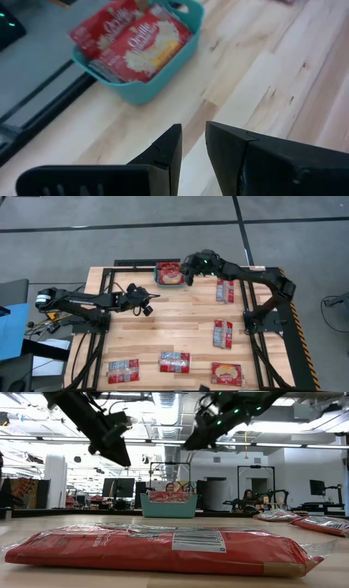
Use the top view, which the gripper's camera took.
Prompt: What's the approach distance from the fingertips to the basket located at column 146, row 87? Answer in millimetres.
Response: 151

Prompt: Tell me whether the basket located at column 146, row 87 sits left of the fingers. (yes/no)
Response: Yes

